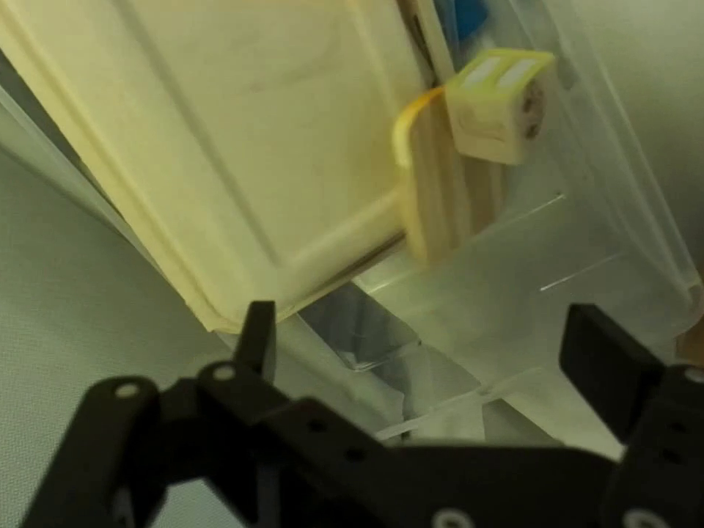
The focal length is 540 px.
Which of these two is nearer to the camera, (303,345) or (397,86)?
(397,86)

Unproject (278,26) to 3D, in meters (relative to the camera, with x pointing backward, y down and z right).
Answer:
(-0.186, -0.083, -0.026)

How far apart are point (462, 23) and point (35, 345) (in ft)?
0.927

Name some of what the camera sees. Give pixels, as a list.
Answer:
- small block (495,105)

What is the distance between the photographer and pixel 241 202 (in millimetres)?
209

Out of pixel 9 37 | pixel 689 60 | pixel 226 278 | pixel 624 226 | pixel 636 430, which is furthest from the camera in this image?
pixel 624 226

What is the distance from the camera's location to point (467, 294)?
0.363m

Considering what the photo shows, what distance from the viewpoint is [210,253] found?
21.7 centimetres

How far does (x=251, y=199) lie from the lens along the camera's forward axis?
210 mm

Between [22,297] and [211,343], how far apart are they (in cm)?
12.8

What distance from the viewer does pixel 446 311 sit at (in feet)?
1.219

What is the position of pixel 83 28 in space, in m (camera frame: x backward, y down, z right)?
(-0.174, -0.079, -0.089)

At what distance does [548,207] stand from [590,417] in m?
0.172

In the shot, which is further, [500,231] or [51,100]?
[500,231]

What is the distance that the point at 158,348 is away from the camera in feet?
1.141

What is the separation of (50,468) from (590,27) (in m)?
0.295

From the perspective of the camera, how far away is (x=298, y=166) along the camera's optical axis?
21.1 cm

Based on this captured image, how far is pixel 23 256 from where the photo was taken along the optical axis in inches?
12.36
